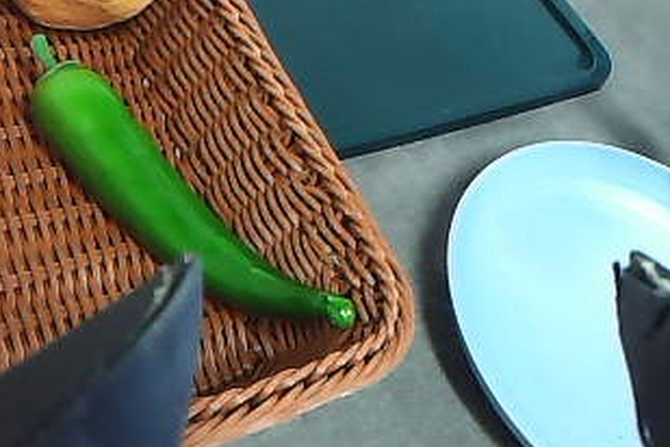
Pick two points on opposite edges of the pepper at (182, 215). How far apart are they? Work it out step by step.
Real size ≈ 13.9 cm
Edges: (36, 83), (297, 318)
Apparent size = √((297 - 36)² + (318 - 83)²) = 351 px
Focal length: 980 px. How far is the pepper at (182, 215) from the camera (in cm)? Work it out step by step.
Depth = focal length · real size / apparent size = 980 · 13.9 / 351 = 38.8 cm
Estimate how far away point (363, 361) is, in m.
0.33
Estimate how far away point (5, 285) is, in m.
0.36
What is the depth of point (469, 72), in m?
0.55
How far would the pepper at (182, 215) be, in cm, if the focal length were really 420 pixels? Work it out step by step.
Depth = focal length · real size / apparent size = 420 · 13.9 / 351 = 16.6 cm
